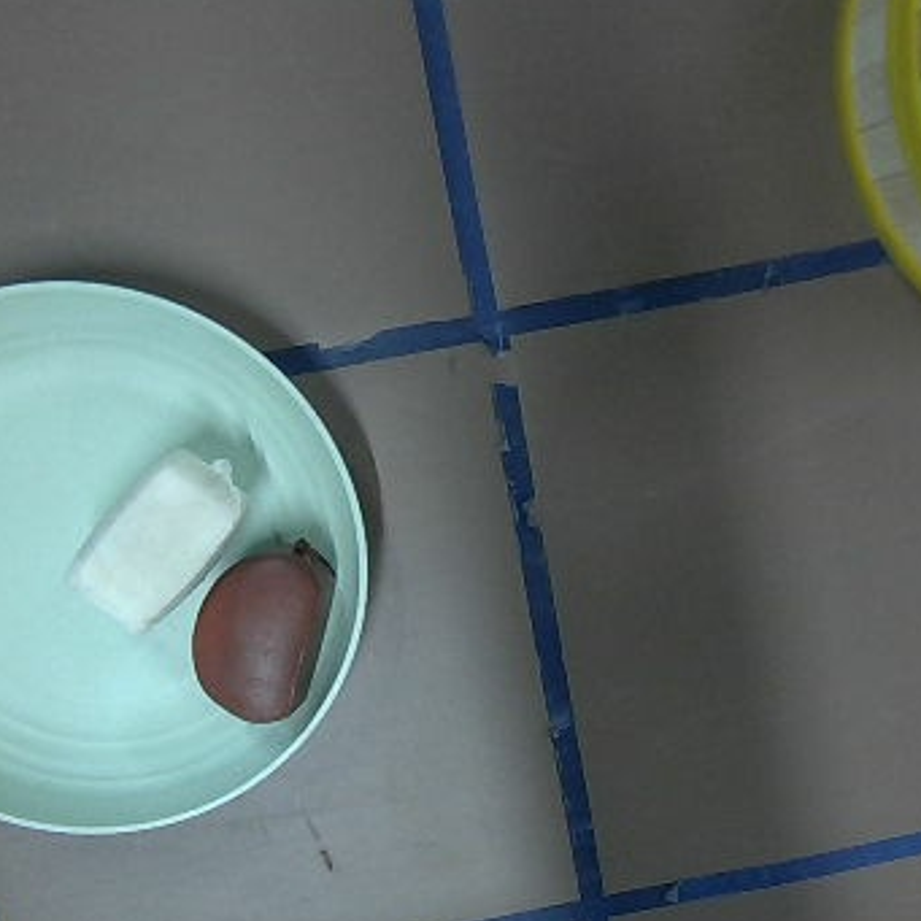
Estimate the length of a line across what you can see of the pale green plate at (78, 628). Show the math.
Real size: about 19.8 cm
Opposite edges: (78, 284), (78, 830)
Size in the image = 830 - 284 = 546 px
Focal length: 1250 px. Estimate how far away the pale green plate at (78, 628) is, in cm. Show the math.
Depth = focal length * real size / size in the image = 1250 * 19.8 / 546 = 45.3 cm
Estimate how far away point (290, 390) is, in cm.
43.4
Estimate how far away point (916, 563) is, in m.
0.50
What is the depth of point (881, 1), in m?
0.40
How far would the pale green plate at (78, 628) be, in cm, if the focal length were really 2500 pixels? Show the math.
Depth = focal length * real size / size in the image = 2500 * 19.8 / 546 = 90.7 cm
